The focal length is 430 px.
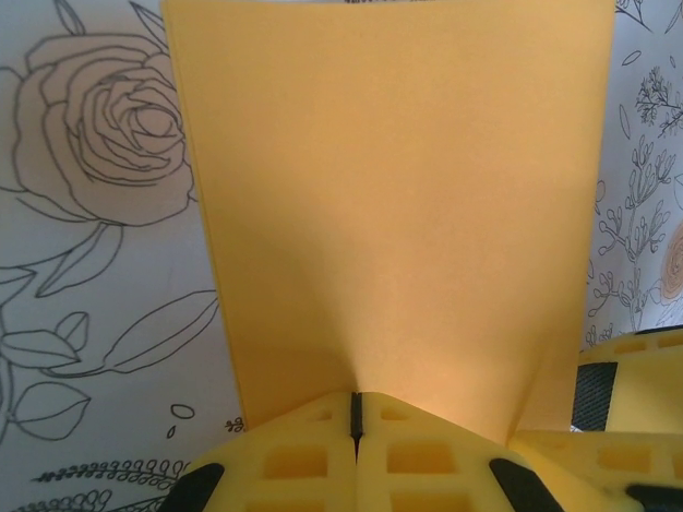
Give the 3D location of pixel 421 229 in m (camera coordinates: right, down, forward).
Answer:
(0.017, -0.005, 0.089)

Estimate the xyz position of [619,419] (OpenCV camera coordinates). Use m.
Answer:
(0.091, 0.054, 0.136)

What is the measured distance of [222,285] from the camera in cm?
7.2

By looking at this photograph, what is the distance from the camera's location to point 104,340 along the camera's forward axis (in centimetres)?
6.4

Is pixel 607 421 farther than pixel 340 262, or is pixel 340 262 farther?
pixel 607 421

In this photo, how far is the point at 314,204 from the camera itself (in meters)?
0.076

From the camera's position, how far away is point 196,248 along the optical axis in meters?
0.069

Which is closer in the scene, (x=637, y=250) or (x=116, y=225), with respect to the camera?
(x=116, y=225)

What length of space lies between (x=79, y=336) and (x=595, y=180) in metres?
0.131

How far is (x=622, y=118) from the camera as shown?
0.131 meters

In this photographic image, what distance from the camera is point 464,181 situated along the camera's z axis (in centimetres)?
9.2

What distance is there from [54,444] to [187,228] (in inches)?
1.49

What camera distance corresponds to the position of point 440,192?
89 mm

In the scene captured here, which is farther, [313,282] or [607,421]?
[607,421]

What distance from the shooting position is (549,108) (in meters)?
0.100

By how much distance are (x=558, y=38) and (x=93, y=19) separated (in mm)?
93

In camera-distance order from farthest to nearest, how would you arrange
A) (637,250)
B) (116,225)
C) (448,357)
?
(637,250), (448,357), (116,225)

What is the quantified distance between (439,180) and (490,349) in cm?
4.9

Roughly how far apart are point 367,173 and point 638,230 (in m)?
0.132

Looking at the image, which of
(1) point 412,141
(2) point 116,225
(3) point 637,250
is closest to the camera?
(2) point 116,225

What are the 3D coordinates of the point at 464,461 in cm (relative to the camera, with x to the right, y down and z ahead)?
(1.8, 3.1, 6.3)

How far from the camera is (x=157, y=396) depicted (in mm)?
70

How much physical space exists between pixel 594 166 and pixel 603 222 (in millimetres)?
30
